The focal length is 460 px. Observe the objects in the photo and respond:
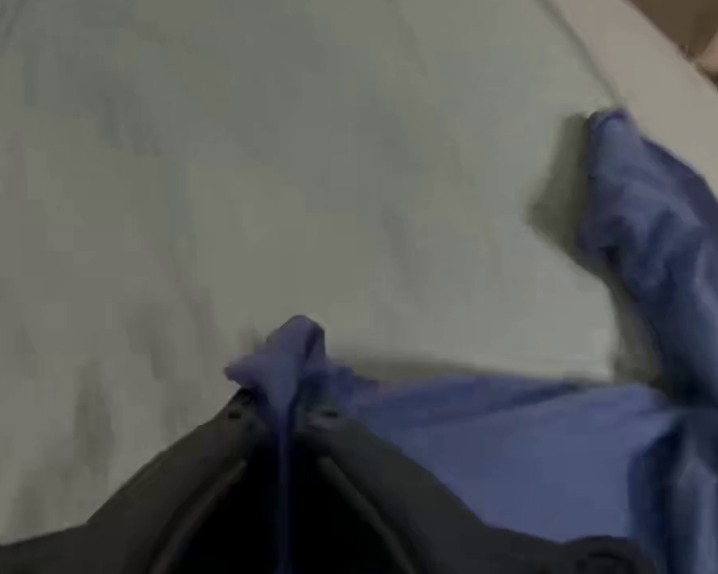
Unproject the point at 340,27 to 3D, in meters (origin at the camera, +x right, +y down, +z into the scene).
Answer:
(-0.008, -0.171, 0.271)

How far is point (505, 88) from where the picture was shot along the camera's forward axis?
0.989 feet

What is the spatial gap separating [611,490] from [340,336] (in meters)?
0.160

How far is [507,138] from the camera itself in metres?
0.275

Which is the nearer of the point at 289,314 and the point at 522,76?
the point at 289,314

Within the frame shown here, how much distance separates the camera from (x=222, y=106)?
0.686ft

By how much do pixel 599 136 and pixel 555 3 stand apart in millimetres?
271

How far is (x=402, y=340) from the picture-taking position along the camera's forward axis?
191 mm

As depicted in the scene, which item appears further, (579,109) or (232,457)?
(579,109)

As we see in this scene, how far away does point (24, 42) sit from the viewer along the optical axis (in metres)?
0.184

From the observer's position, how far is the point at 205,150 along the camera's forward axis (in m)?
0.195

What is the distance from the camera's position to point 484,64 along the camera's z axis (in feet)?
1.008

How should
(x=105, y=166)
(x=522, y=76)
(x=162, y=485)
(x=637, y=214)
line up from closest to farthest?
(x=162, y=485) → (x=105, y=166) → (x=637, y=214) → (x=522, y=76)

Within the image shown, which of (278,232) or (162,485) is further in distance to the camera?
(278,232)

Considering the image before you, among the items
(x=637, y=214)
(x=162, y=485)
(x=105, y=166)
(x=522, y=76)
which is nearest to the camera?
(x=162, y=485)

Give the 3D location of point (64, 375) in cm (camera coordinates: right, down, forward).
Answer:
(-10.1, 3.6, 13.8)

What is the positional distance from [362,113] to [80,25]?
178 millimetres

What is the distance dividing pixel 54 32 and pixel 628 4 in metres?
0.824

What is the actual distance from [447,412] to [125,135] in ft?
0.616

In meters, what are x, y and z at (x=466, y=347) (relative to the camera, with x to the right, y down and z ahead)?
(0.048, 0.027, 0.201)

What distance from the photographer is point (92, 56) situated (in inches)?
7.70

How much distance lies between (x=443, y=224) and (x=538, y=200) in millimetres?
77

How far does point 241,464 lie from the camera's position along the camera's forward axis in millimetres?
83
